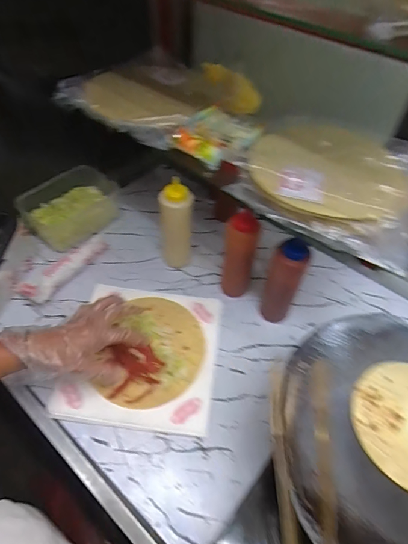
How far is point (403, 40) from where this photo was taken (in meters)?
0.274

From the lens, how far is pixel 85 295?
699 millimetres

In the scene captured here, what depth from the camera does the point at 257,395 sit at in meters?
0.577

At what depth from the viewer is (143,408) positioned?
55.6 cm

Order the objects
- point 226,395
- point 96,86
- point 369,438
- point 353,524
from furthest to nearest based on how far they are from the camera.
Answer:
point 96,86 → point 226,395 → point 369,438 → point 353,524

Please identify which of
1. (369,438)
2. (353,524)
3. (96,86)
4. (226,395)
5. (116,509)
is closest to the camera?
(353,524)

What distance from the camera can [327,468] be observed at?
15.31 inches

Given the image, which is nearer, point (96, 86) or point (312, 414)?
point (312, 414)

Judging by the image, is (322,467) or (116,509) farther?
(116,509)

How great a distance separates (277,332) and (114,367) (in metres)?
0.305

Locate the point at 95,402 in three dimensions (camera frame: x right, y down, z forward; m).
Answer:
(-0.176, 0.213, 0.557)

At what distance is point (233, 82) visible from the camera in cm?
58.5

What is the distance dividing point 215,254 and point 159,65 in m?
0.405

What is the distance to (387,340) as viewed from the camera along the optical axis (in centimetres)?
50.4

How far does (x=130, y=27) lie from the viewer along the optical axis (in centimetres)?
83.2

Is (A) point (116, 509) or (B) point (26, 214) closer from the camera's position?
(A) point (116, 509)

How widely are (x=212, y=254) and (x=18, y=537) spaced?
571 mm

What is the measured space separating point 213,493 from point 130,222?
1.978 ft

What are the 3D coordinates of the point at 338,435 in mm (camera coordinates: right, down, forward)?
(162, 197, 413)

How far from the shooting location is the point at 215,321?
0.668 meters

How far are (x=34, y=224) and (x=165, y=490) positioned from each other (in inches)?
22.73

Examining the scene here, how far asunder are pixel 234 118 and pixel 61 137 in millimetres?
491

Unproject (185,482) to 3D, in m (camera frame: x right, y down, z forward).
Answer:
(-0.027, 0.302, 0.493)
